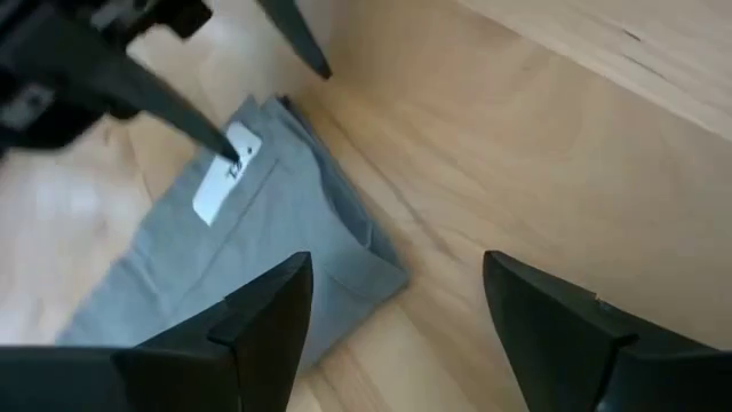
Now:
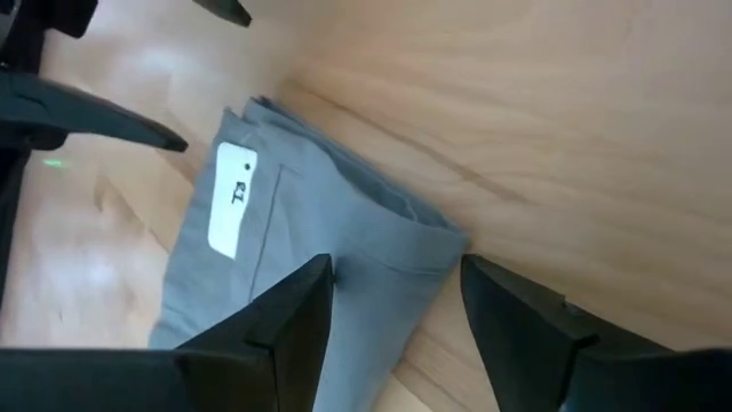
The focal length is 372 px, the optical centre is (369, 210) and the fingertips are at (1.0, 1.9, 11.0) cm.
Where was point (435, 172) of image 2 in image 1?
[394, 208]
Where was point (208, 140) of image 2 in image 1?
[225, 114]
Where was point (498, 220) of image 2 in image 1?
[431, 266]
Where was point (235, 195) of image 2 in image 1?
[230, 170]
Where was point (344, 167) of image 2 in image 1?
[328, 181]
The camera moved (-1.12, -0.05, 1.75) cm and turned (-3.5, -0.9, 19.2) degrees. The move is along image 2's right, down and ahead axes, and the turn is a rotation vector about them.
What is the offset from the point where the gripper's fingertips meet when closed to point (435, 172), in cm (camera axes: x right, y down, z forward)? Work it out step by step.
In image 1: (394, 208)
Lens distortion: small
Corrected for the turn = (394, 208) rotated by (3.5, 0.9, -19.2) degrees = (394, 177)
Disparity in x = 394 - 435 = -41 px
Pixels from centre = 394 - 369 = 25 px
Depth = (focal length · move right - pixels from centre · move ahead) / disparity = (372 · (-1.12) - 25 · 1.75) / (-41) = (-416.64 - 43.75) / (-41) = -460.39 / (-41) = 11.2 cm
Right of the camera = (x - centre x) · depth / focal length = (435 - 369) · 11.2 / 372 = 2.0 cm
Down from the camera = (y - centre y) · depth / focal length = (172 - 210) · 11.2 / 372 = -1.1 cm
Offset = (right, down, depth) - fingertips = (2.0, -1.1, 11.2) - (1.0, 1.9, 11.0) = (1.0, -3.0, 0.2) cm
Between the fingers? no
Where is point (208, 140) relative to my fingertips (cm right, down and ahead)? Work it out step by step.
In image 1: (225, 114)
Lens distortion: small
Corrected for the turn = (225, 114) rotated by (3.5, 0.9, -19.2) degrees = (202, 143)
Disparity in x = 202 - 208 = -6 px, too small to triangulate
Estimated depth ≈ 18.6 cm
Right of the camera = (x - centre x) · depth / focal length = (208 - 369) · 18.6 / 372 = -8.1 cm
Down from the camera = (y - centre y) · depth / focal length = (140 - 210) · 18.6 / 372 = -3.5 cm
Offset = (right, down, depth) - fingertips = (-8.1, -3.5, 18.6) - (1.0, 1.9, 11.0) = (-9.1, -5.4, 7.6) cm
Between the fingers? no
